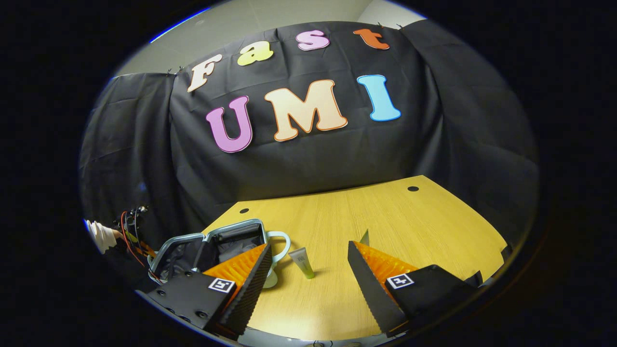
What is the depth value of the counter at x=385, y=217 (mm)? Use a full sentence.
The camera sees the counter at x=385, y=217 at a depth of 490 millimetres.
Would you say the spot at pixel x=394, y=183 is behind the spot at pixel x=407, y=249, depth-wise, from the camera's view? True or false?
True
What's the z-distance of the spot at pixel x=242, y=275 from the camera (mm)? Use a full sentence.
Measured from the camera, the spot at pixel x=242, y=275 is 81 millimetres away.
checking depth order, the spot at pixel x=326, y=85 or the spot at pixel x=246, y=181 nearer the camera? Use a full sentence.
From the camera's viewpoint, the closer of the spot at pixel x=326, y=85 and the spot at pixel x=246, y=181 is the spot at pixel x=326, y=85.
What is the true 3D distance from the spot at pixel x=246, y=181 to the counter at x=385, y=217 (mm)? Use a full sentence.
The Euclidean distance from the spot at pixel x=246, y=181 to the counter at x=385, y=217 measures 728 millimetres.
